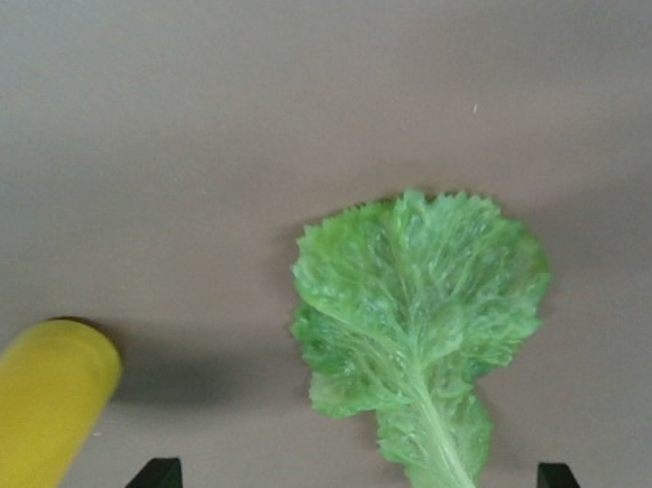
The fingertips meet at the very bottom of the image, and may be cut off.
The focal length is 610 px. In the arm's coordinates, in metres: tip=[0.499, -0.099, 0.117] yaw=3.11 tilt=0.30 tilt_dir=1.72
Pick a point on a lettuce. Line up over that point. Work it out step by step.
Lettuce: pixel (420, 289)
Going straight down, the gripper lands at: (362, 306)
Gap right in the picture ≈ 0.025 m
Gap up in the picture ≈ 0.004 m
Picture right, in the arm's axes = (cos(yaw), sin(yaw)) = (cos(3.11), sin(3.11)) = (-1.000, 0.032)
Picture up, in the arm's axes = (-sin(yaw), cos(yaw)) = (-0.032, -1.000)
Move = gap right * picture right + gap up * picture up = 0.025 * (-1.000, 0.032) + 0.004 * (-0.032, -1.000) = (-0.025, -0.003) m
Target = tip + move = (0.499, -0.099) + (-0.025, -0.003) = (0.474, -0.102) m
Length of the move = sqrt((-0.025)^2 + (-0.003)^2) = 0.025 m
Already lined up (within 0.02 m)? 0.025 >= 0.02, so no
